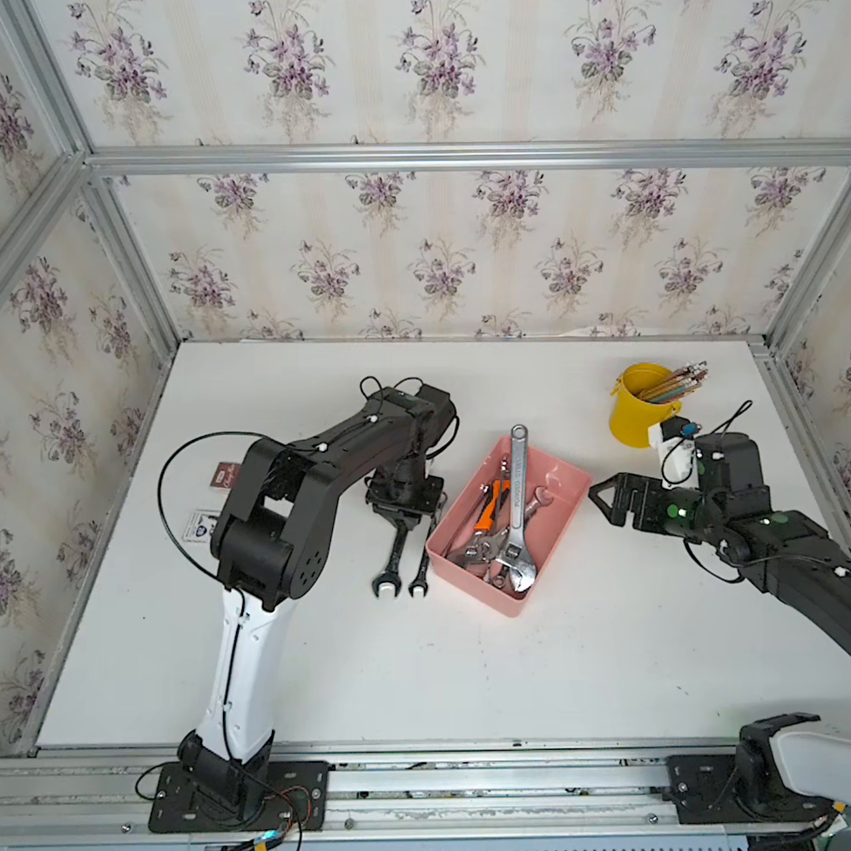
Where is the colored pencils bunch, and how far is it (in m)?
(679, 383), 0.963 m
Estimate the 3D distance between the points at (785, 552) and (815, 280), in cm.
74.7
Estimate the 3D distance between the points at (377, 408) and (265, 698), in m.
0.32
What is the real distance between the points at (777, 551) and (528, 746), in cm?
41.9
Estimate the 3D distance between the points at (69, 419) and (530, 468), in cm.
70.0
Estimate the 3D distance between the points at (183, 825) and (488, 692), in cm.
38.2
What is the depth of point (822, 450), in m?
1.14
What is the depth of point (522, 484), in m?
0.95
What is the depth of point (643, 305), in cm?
122.5
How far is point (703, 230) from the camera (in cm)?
110.8
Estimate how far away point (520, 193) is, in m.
1.05
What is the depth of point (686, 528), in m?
0.74
